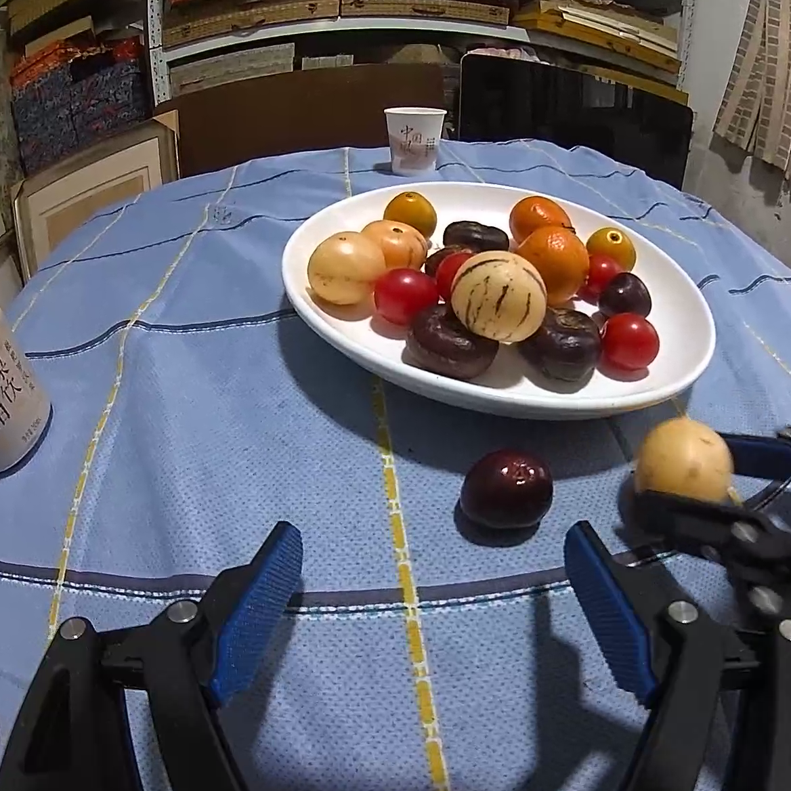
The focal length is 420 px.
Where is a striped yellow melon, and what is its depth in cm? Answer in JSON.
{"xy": [498, 297], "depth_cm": 15.5}
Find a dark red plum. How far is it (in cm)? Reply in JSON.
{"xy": [506, 488], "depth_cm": 13.3}
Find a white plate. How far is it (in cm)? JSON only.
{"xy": [686, 301], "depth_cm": 22.1}
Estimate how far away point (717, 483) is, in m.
0.126
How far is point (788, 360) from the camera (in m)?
0.238
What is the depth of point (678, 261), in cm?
31.0
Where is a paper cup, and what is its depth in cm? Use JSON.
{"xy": [415, 139], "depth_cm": 39.5}
